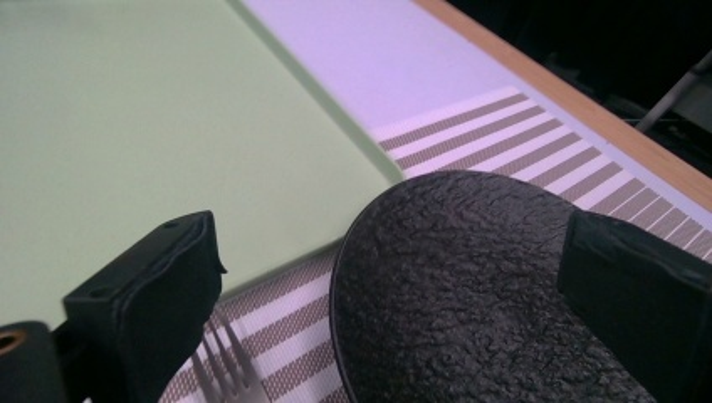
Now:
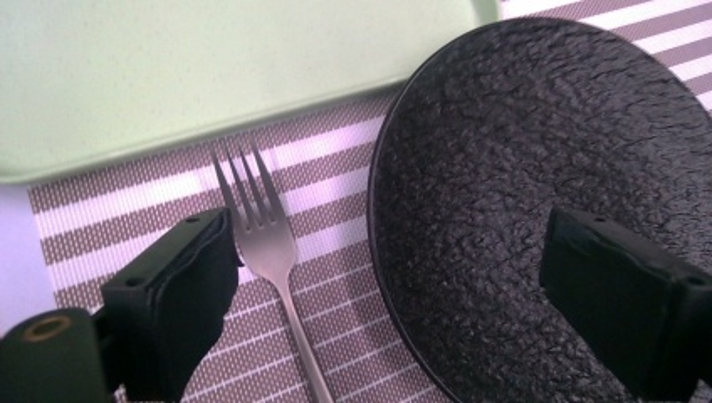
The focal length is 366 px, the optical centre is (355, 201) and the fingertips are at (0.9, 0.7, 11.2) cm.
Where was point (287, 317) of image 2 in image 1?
out of view
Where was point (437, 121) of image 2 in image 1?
[378, 262]
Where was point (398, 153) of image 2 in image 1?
[351, 294]
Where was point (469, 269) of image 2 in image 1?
[447, 389]
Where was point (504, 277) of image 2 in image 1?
[483, 389]
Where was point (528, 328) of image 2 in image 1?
out of view
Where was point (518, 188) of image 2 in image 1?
[465, 303]
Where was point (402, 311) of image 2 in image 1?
out of view
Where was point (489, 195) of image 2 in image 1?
[442, 314]
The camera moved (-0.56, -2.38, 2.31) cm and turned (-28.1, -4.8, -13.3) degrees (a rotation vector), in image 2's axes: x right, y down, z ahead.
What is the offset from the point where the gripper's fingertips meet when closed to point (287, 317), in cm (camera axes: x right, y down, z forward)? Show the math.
Match in image 1: out of view, so can't triangulate
Estimated depth: about 16.1 cm
Right of the camera = (x - centre x) * depth / focal length = (287 - 355) * 16.1 / 366 = -3.0 cm
Down from the camera = (y - centre y) * depth / focal length = (317 - 201) * 16.1 / 366 = 5.1 cm
From the fingertips = (right, down, depth) - fingertips = (-3.0, 5.1, 16.1) - (0.9, 0.7, 11.2) = (-3.9, 4.4, 4.9) cm
Would the fingertips close on that exact spot? no
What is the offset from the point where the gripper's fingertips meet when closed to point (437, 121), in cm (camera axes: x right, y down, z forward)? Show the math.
Match in image 1: (378, 262)
Lens distortion: small
With the camera's turn undone = (378, 262) rotated by (28.1, 4.8, 13.3) degrees = (417, 87)
Shift in y = 87 - 121 = -34 px
Pixels from centre = 87 - 201 = -114 px
Depth = (focal length * move down - pixels from centre * move ahead) / shift = (366 * (-2.38) - (-114) * 2.31) / (-34) = (-871.08 - (-263.34)) / (-34) = -607.74 / (-34) = 17.9 cm
Right of the camera = (x - centre x) * depth / focal length = (437 - 355) * 17.9 / 366 = 4.0 cm
Down from the camera = (y - centre y) * depth / focal length = (121 - 201) * 17.9 / 366 = -3.9 cm
From the fingertips = (right, down, depth) - fingertips = (4.0, -3.9, 17.9) - (0.9, 0.7, 11.2) = (3.1, -4.6, 6.7) cm
Would the fingertips close on that exact spot? no
